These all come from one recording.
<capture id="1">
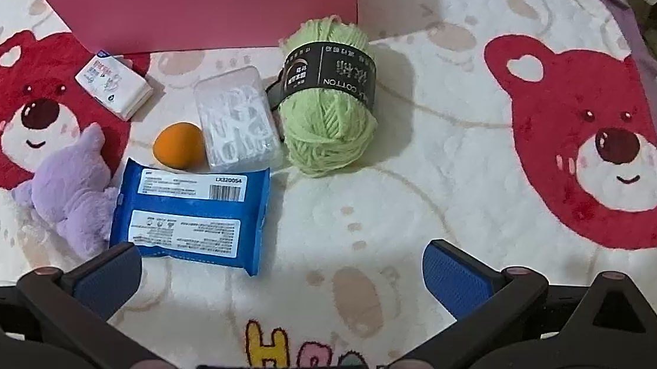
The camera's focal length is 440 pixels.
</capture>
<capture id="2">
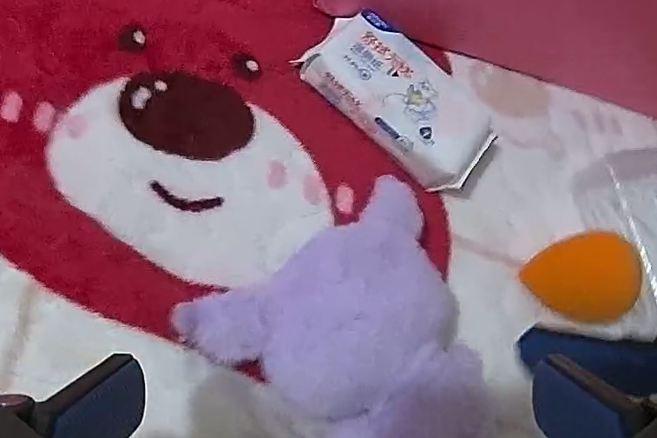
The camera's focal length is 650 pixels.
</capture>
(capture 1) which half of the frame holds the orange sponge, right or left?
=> Left
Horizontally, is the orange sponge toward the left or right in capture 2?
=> Right
